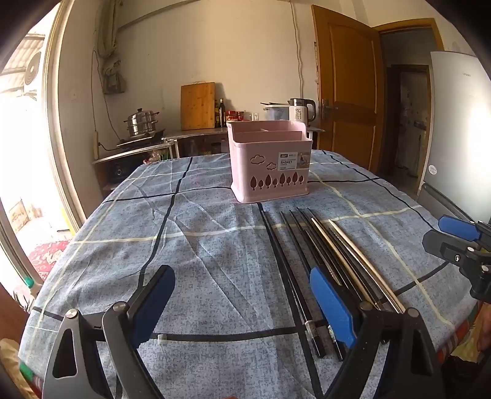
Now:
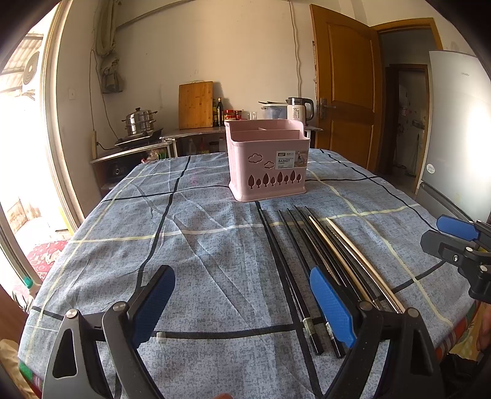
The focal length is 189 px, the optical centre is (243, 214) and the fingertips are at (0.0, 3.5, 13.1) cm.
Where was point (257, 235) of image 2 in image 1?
[259, 237]
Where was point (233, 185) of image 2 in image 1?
[235, 186]
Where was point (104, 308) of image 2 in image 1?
[105, 309]
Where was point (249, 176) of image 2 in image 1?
[251, 177]
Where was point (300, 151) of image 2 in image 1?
[303, 153]
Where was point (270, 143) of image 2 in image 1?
[272, 144]
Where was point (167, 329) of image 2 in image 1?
[169, 331]
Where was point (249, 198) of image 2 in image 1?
[251, 199]
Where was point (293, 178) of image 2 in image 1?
[295, 179]
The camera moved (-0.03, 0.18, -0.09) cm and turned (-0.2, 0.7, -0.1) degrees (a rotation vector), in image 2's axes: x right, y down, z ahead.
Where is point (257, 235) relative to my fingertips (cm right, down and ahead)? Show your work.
Same point in image 1: (259, 237)
Lens distortion: small
Corrected for the turn = (259, 237) rotated by (0.2, -0.7, 0.1) degrees = (257, 236)
Parallax in y = 236 - 235 = 1 px, too small to triangulate
Estimated depth ≈ 25.7 cm
Right of the camera = (x - centre x) × depth / focal length = (257 - 243) × 25.7 / 189 = 1.9 cm
Down from the camera = (y - centre y) × depth / focal length = (235 - 214) × 25.7 / 189 = 2.9 cm
From the fingertips = (right, down, depth) - fingertips = (1.9, 2.9, 25.7) - (0.0, 3.5, 13.1) = (1.9, -0.6, 12.6) cm
Would closing now pinch that exact spot? no
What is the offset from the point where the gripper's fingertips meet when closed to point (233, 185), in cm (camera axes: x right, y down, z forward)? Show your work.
Same point in image 1: (235, 186)
Lens distortion: small
Corrected for the turn = (235, 186) rotated by (0.2, -0.7, 0.1) degrees = (233, 185)
Parallax in x = 233 - 233 = 0 px, too small to triangulate
Estimated depth ≈ 38.1 cm
Right of the camera ≈ -2.0 cm
Down from the camera ≈ -6.0 cm
From the fingertips = (right, down, depth) - fingertips = (-2.0, -6.0, 38.1) - (0.0, 3.5, 13.1) = (-2.0, -9.5, 25.0) cm
Would closing now pinch that exact spot? no
